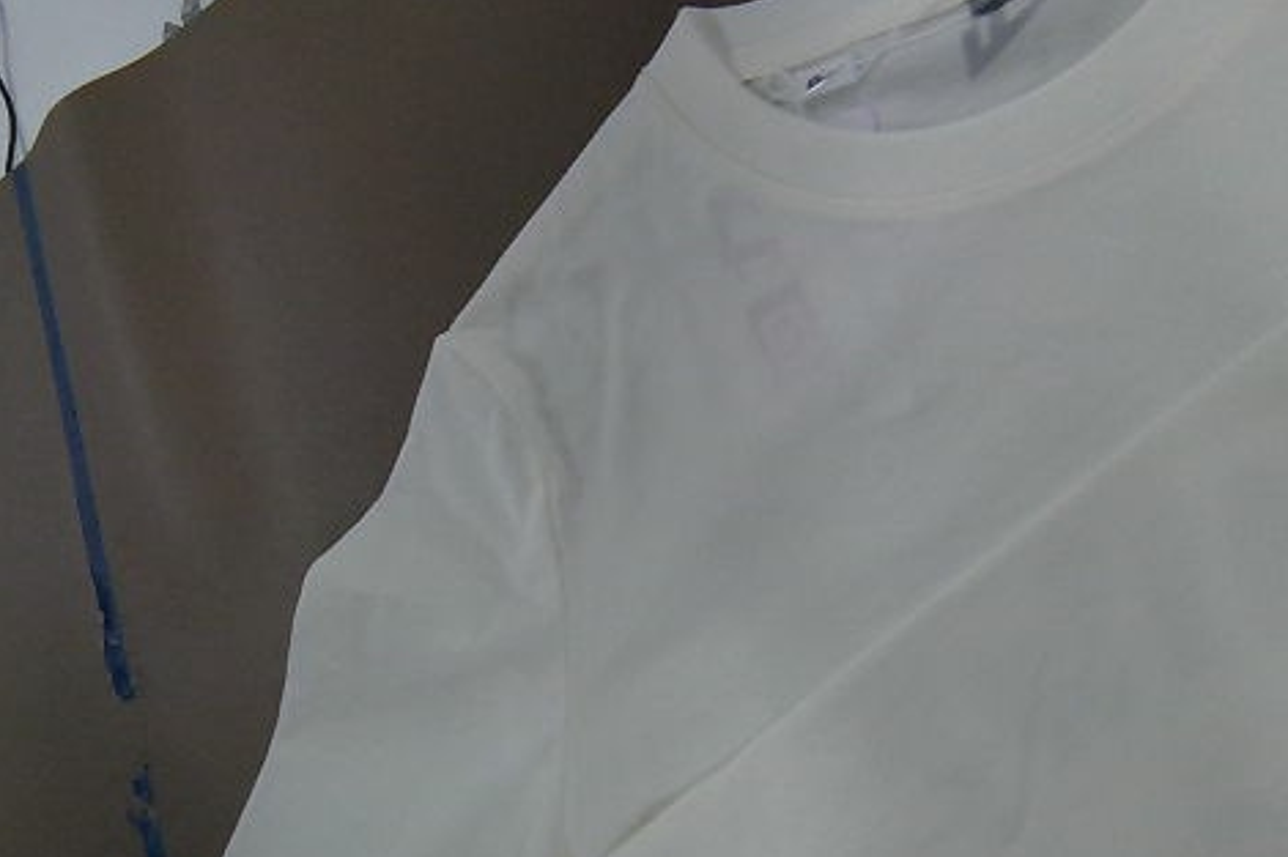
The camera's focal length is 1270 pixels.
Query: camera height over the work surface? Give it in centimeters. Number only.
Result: 35.0
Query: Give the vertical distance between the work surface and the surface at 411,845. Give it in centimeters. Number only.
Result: 0.0
